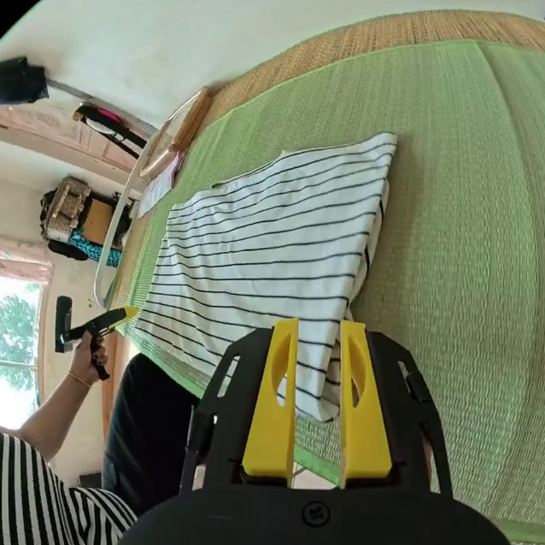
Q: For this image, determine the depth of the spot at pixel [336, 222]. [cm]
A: 30.3 centimeters.
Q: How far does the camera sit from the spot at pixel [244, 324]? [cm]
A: 35.0 centimeters.
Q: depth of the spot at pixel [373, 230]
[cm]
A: 26.5 centimeters.
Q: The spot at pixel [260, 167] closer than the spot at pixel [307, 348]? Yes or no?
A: No.
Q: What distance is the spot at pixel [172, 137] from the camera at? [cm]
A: 92.2 centimeters.
